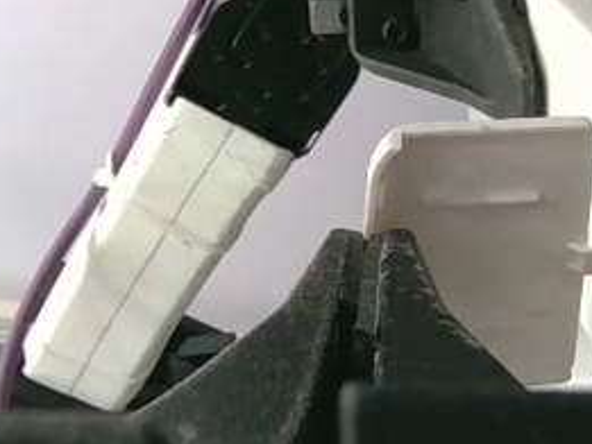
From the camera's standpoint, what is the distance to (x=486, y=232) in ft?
0.489

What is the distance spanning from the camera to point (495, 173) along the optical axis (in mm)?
145

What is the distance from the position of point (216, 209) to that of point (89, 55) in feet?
1.306

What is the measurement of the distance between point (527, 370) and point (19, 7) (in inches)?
26.14

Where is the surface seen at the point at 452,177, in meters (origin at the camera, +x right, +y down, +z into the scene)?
(0.023, -0.007, 0.144)

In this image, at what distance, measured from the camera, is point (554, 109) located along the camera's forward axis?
0.179 m

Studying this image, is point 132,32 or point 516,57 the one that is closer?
point 516,57

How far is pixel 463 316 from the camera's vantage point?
154 mm

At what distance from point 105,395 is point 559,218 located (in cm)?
34.3

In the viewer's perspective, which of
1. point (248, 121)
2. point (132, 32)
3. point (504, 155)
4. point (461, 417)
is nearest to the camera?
point (461, 417)

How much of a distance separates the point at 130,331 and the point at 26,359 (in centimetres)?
5.7

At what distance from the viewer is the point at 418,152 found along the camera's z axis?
142 mm

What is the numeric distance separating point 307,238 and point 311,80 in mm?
456

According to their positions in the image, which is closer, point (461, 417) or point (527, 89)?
point (461, 417)

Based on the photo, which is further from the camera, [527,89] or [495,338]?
[527,89]

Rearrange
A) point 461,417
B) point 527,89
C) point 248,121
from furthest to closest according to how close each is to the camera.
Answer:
point 248,121 > point 527,89 > point 461,417

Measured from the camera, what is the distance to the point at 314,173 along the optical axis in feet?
2.563

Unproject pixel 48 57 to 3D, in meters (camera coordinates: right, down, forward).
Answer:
(-0.185, -0.126, 0.766)

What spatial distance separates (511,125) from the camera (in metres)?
0.143

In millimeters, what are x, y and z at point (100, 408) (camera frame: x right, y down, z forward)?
(-86, 83, 468)

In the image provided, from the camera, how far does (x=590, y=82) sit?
160 mm

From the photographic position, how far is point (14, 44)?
2.505 ft
